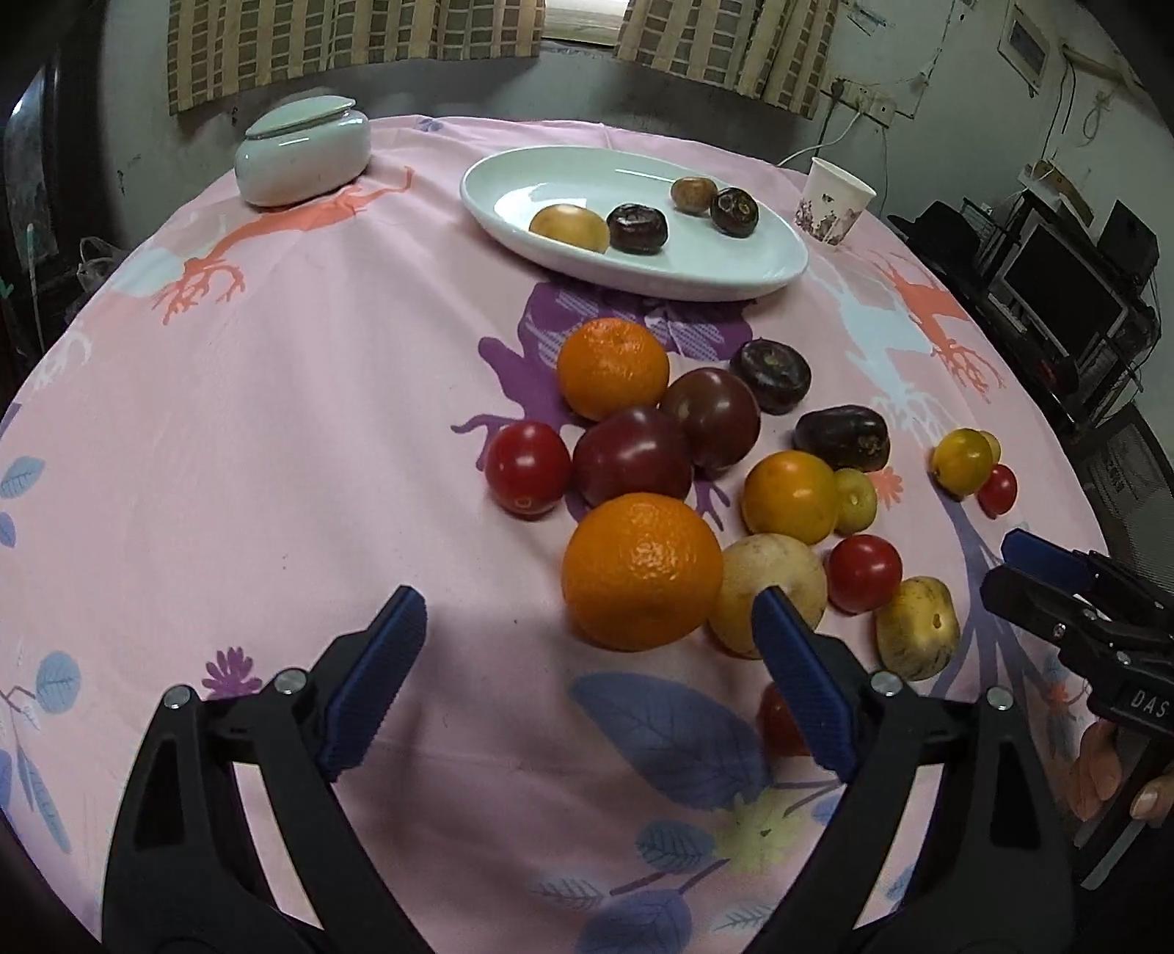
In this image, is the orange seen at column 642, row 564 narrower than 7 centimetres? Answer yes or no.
yes
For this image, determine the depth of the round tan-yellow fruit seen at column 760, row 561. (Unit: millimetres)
approximately 128 millimetres
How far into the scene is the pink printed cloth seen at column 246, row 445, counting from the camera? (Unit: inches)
approximately 5.8 inches
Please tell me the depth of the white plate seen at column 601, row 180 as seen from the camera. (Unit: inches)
approximately 13.5 inches
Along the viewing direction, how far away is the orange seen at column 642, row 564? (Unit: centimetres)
approximately 11.0 centimetres
